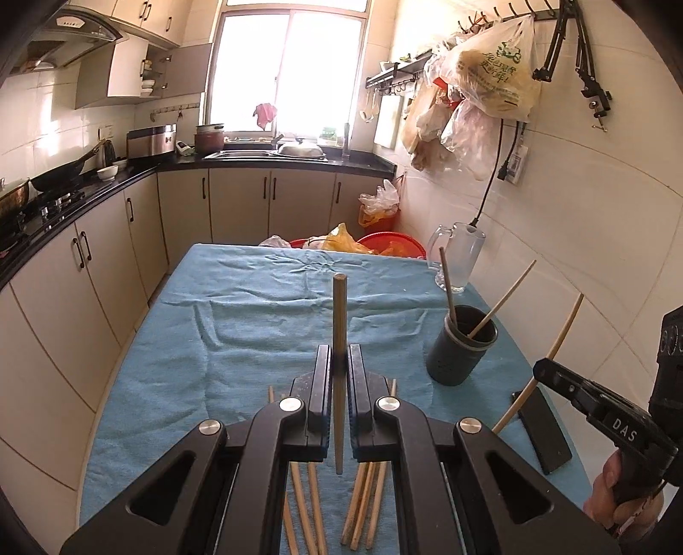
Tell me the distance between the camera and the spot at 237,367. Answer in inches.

around 12.9 inches

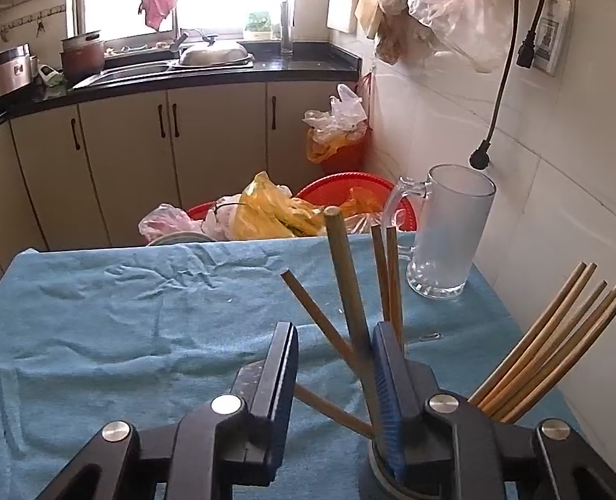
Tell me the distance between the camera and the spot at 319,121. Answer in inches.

around 45.6 inches

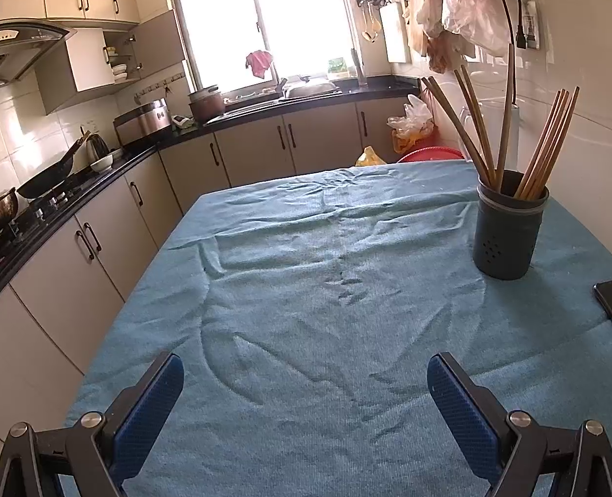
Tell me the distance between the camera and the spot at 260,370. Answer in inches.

around 9.8 inches

